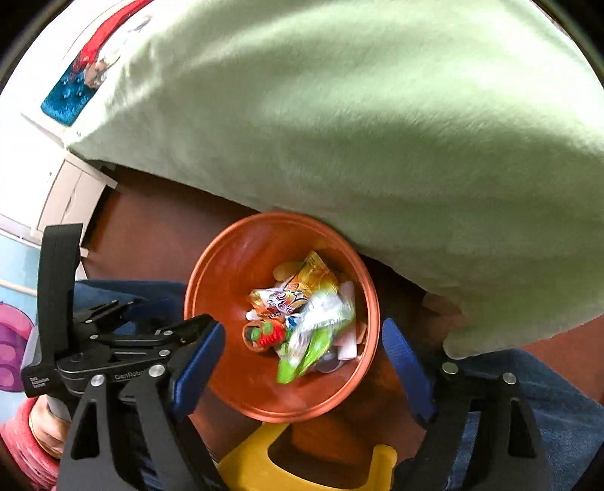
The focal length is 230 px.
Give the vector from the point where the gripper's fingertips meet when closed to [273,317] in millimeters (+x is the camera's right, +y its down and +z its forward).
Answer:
(-48, 49, 229)

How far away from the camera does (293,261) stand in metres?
0.39

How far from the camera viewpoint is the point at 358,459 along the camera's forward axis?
38.5cm

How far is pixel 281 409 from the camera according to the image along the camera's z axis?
9.59 inches

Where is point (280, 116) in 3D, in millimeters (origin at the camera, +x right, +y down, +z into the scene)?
(-12, -75, 101)

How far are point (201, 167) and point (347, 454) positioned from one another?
620 millimetres

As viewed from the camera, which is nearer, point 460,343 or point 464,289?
point 464,289

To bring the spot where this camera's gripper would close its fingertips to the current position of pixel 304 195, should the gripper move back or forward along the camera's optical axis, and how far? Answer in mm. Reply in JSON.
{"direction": "forward", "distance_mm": 50}

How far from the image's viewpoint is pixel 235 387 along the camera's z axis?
258mm

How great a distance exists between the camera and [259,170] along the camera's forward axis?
17.7 centimetres

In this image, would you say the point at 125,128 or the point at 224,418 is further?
the point at 224,418

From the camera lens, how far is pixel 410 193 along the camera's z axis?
0.318 feet

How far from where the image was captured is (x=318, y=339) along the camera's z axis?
0.32 metres

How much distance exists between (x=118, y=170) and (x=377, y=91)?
1.88 m

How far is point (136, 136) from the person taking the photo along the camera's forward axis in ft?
0.73

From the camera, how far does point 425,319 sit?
1.356 ft

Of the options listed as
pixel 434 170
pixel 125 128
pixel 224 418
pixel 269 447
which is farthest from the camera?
pixel 224 418

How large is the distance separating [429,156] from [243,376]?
12.85 inches

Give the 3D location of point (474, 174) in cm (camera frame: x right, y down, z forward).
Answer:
(5.9, -3.1, 6.0)

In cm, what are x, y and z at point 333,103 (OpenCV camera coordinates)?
(1.2, -6.4, 7.7)

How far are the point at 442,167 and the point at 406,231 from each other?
7.5 centimetres

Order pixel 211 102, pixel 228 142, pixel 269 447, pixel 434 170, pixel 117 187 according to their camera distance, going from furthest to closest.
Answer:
1. pixel 117 187
2. pixel 269 447
3. pixel 228 142
4. pixel 211 102
5. pixel 434 170

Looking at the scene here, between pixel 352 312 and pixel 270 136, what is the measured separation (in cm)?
26.2

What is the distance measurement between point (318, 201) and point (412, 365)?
0.14 meters

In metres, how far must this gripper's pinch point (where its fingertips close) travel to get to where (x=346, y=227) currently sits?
0.11

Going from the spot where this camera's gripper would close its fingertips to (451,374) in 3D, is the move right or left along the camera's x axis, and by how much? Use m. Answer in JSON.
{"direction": "right", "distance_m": 0.054}

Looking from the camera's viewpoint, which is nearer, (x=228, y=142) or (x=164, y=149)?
(x=228, y=142)
